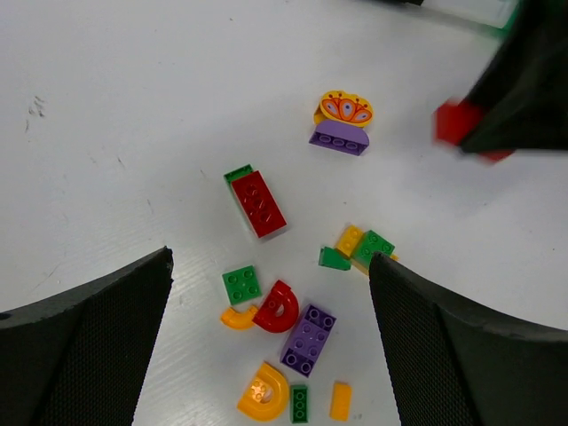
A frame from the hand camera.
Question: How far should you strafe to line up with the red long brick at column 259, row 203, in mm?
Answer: 20 mm left

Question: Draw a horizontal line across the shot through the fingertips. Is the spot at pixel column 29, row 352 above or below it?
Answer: below

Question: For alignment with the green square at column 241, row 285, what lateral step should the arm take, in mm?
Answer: 35 mm left

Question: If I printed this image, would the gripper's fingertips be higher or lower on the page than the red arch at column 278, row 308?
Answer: higher

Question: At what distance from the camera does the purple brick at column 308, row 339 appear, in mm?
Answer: ~340 mm

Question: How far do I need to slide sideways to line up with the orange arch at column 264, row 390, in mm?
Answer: 12 mm left

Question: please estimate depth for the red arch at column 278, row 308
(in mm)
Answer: ~347 mm

